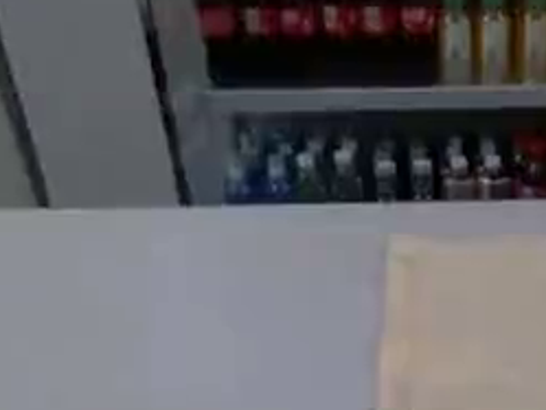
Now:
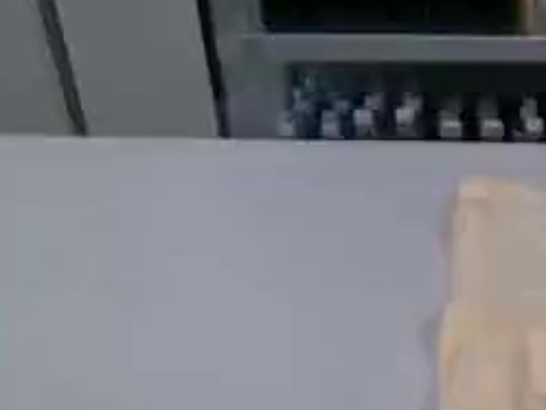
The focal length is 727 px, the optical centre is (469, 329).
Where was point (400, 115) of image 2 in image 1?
[338, 157]
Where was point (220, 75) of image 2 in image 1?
[173, 126]
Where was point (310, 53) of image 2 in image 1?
[254, 105]
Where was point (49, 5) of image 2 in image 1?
[0, 59]
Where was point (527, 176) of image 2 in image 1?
[431, 230]
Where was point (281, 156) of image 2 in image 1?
[236, 223]
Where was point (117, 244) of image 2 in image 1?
[125, 298]
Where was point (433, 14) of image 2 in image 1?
[363, 69]
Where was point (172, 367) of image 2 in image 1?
[180, 384]
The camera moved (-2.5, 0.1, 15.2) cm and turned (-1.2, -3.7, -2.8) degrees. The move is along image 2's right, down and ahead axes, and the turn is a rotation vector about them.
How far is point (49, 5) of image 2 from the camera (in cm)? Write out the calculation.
Same point in image 1: (0, 59)
Lens distortion: too large to triangulate
Estimated depth ≈ 171.5 cm
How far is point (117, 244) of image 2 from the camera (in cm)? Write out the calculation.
Same point in image 1: (125, 298)
Lens distortion: small
Corrected for the turn = (125, 298) rotated by (1.2, 3.7, 2.8) degrees = (183, 269)
Parallax in x = 183 − 117 = 66 px
Pixels from centre = 183 − 469 = -286 px
Depth = (focal length × move right − pixels from centre × move ahead) / parallax = (727 × (-2.5) − (-286) × 15.2) / 66 = (-1817.5 − (-4347.2)) / 66 = 2529.7 / 66 = 38.3 cm
